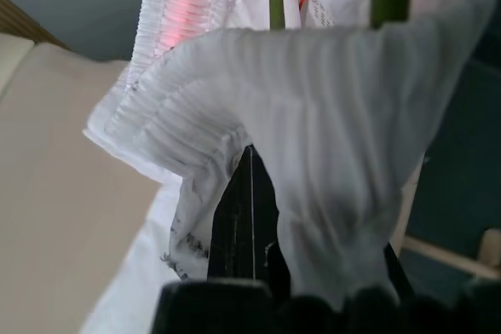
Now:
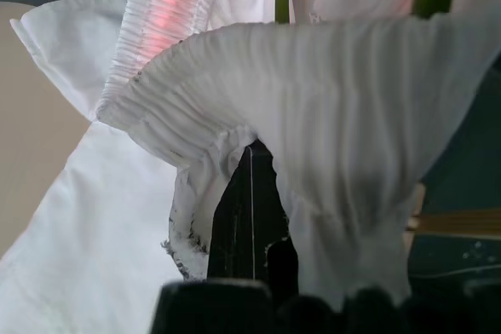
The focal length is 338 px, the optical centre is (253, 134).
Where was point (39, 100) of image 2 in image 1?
[124, 165]
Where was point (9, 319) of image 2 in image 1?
out of view
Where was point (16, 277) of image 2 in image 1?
[108, 319]
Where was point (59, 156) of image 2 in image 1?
[140, 214]
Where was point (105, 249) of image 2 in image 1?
hidden
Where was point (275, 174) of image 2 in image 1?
moved
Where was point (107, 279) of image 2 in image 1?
hidden
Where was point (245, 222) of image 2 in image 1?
on the gripper
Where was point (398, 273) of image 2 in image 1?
on the gripper
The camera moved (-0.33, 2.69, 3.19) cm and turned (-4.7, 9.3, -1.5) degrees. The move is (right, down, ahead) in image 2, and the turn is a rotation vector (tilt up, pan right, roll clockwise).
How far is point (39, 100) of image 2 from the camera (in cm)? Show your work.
Match in image 1: (124, 165)
Lens distortion: small
Corrected for the turn = (124, 165) rotated by (4.7, -9.3, 1.5) degrees = (57, 134)
Shift in y = 134 - 100 = 34 px
Pixels from centre = 134 - 134 = 0 px
Depth = (focal length * move down - pixels from centre * move ahead) / shift = (338 * 2.69 - 0 * 3.19) / 34 = (909.22 - 0) / 34 = 909.22 / 34 = 26.7 cm
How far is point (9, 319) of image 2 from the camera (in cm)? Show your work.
Match in image 1: out of view, so can't triangulate
Estimated depth ≈ 21.2 cm
